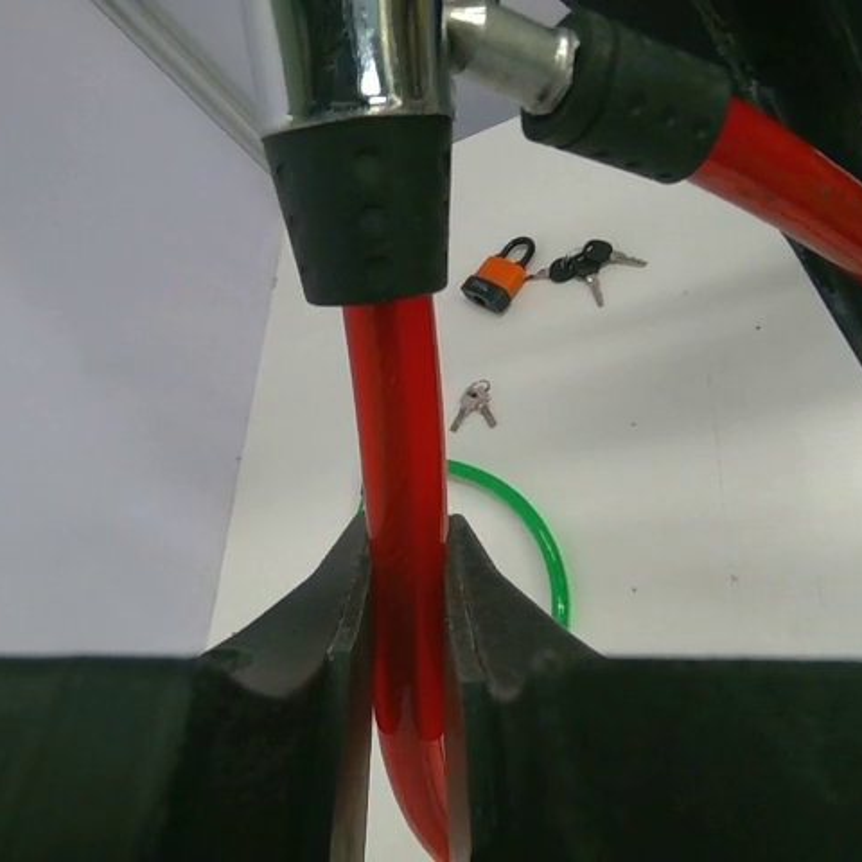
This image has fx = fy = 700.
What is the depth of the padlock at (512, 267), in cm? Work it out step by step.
Actual size ≈ 7.2 cm
Edge pixels: (477, 304), (534, 246)
Apparent size = √((534 − 477)² + (304 − 246)²) = 81 px
Depth = focal length × actual size / apparent size = 700 × 7.2 / 81 = 62.2 cm
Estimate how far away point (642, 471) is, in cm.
48.9
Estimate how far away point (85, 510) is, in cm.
56.2
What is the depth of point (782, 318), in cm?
47.7
